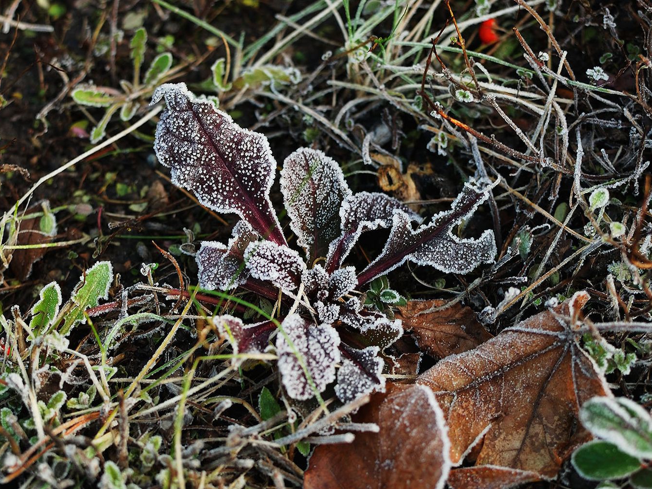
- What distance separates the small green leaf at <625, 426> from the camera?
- It's 25.1 cm away.
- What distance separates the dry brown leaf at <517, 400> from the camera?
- It's 28.2 cm away.
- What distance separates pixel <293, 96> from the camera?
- It's 36.3 cm away.
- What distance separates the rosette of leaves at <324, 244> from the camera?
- It's 32.3 cm away.
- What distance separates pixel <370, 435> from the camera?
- It's 27.5 cm away.
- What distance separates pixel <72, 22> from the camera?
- It's 40.1 cm away.
